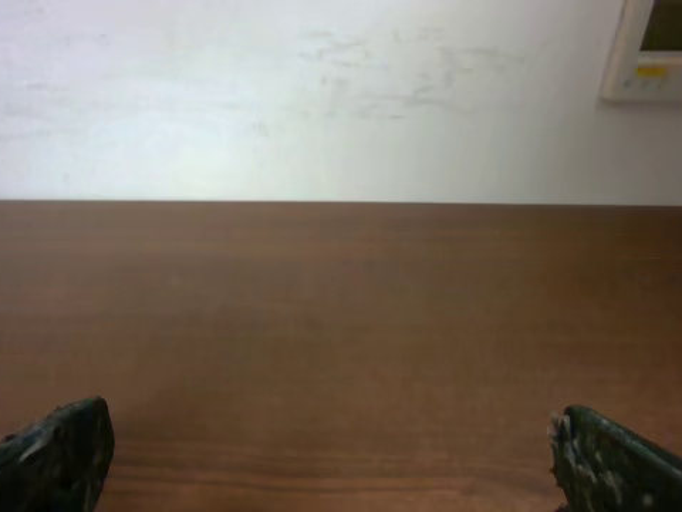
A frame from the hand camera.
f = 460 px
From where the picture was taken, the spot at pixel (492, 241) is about 53.4 cm away.
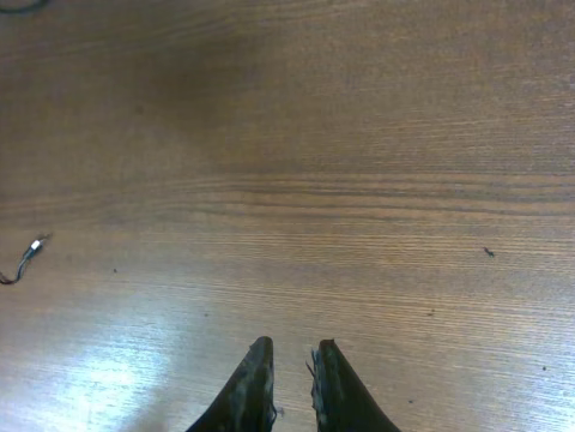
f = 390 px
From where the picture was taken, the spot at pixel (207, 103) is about 36.6 cm away.
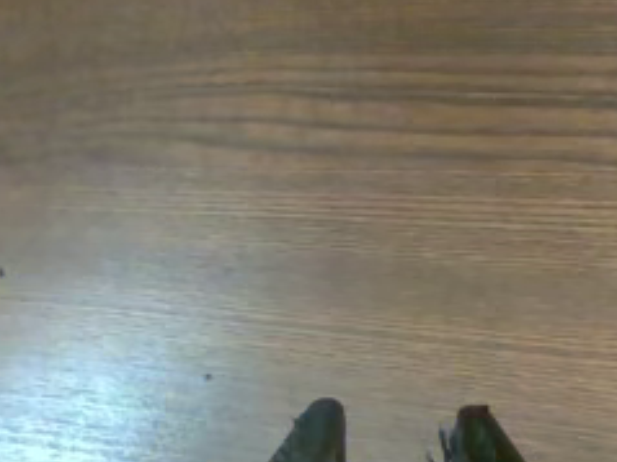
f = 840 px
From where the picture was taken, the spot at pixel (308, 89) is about 31.9 cm away.
